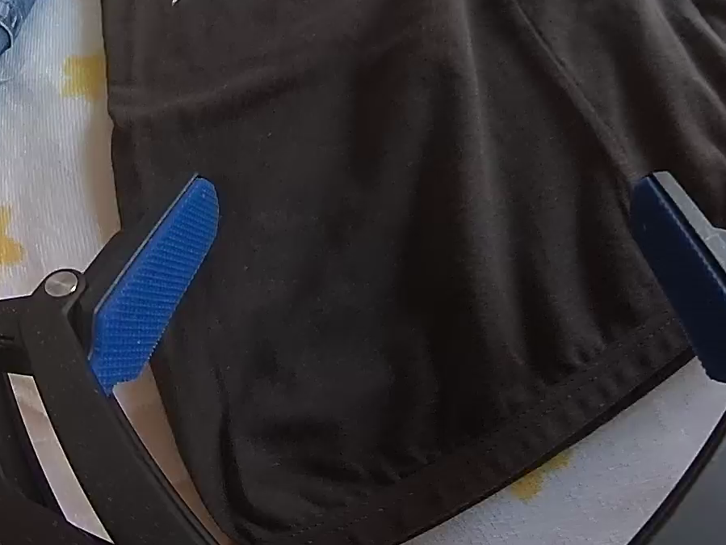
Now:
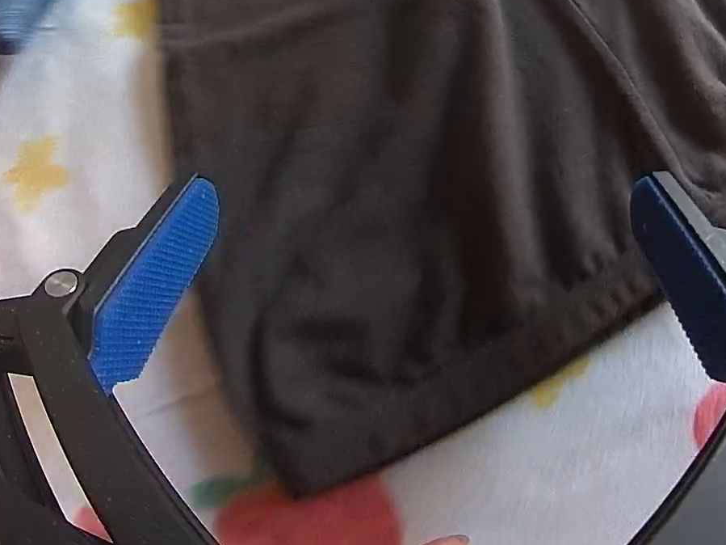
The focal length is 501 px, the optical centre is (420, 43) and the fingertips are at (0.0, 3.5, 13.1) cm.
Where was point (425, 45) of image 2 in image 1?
[394, 116]
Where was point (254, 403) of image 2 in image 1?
[226, 502]
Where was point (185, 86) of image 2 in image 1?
[136, 161]
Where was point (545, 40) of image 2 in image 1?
[526, 106]
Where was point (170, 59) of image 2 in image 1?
[120, 129]
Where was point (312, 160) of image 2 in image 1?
[273, 247]
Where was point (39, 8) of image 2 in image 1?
out of view
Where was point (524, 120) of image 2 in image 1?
[503, 199]
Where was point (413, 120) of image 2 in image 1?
[381, 202]
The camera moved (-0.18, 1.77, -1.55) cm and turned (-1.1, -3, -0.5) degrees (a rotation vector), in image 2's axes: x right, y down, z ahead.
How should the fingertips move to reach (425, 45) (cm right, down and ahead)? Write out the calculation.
Same point in image 1: (394, 116)
Lens distortion: small
Without the rotation = (394, 116) rotated by (1.1, 3, 0.5) degrees = (420, 106)
Shift in y = 106 − 45 = 61 px
Pixels from centre = 106 − 43 = 63 px
Depth = (focal length × move down − pixels from centre × move ahead) ÷ shift = (501 × 1.77 − 63 × (-1.55)) ÷ 61 = (886.77 − (-97.65)) ÷ 61 = 984.42 ÷ 61 = 16.1 cm
Right of the camera = (x − centre x) × depth ÷ focal length = (425 − 420) × 16.1 ÷ 501 = 0.2 cm
Down from the camera = (y − centre y) × depth ÷ focal length = (45 − 43) × 16.1 ÷ 501 = 0.1 cm
From the fingertips = (right, down, depth) − fingertips = (0.2, 0.1, 16.1) − (0.0, 3.5, 13.1) = (0.2, -3.4, 3.0) cm
If I closed now, would that point be between the fingertips? no
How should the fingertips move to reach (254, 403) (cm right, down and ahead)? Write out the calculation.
Same point in image 1: (226, 502)
Lens distortion: too large to triangulate
Depth ≈ 9.1 cm
Right of the camera ≈ -3.9 cm
Down from the camera ≈ 8.6 cm
From the fingertips = (right, down, depth) − fingertips = (-3.9, 8.6, 9.1) − (0.0, 3.5, 13.1) = (-3.9, 5.1, -4.0) cm
If I closed now, would that point be between the fingertips? no
